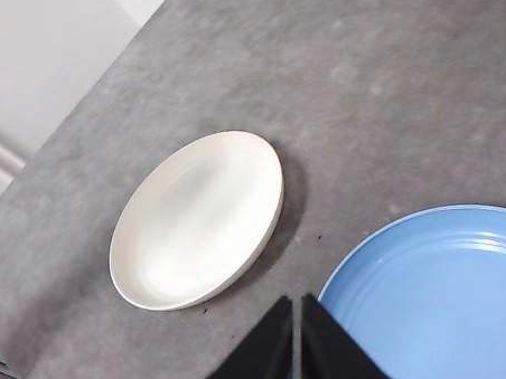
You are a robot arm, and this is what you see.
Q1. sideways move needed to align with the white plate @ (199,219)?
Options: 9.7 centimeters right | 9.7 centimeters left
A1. 9.7 centimeters left

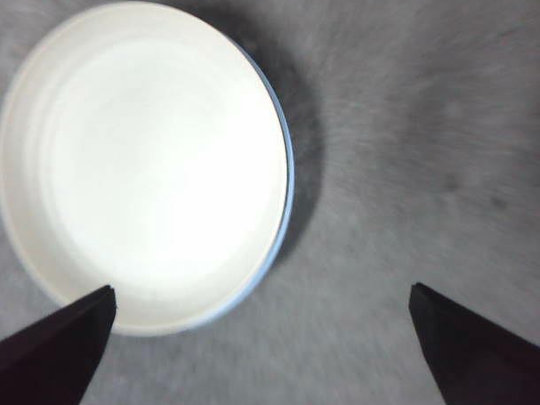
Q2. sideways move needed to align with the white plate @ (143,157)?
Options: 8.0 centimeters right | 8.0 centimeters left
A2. 8.0 centimeters left

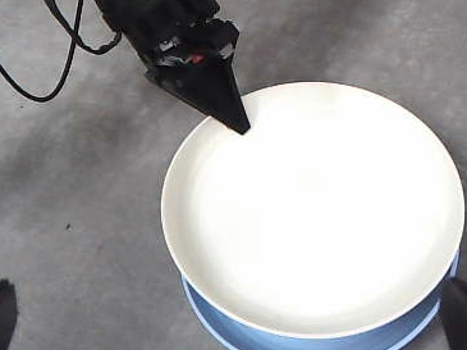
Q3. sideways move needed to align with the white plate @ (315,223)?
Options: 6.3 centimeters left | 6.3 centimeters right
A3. 6.3 centimeters right

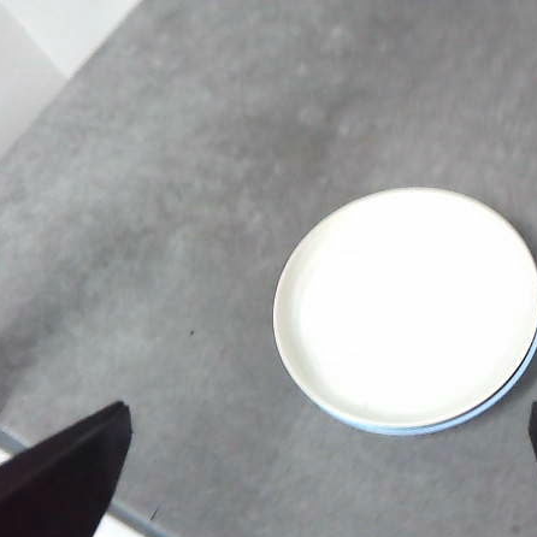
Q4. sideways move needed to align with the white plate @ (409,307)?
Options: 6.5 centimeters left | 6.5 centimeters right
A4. 6.5 centimeters right

